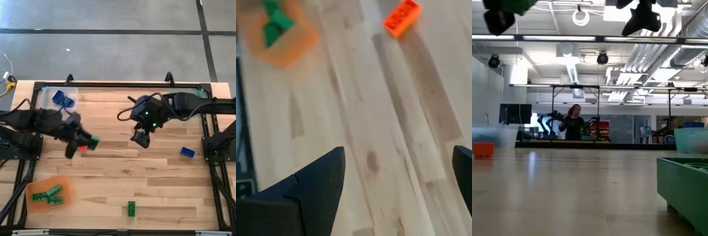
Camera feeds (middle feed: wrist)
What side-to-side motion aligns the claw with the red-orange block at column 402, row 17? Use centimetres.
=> right by 2.6 centimetres
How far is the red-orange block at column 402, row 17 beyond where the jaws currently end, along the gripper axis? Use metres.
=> 0.311 metres
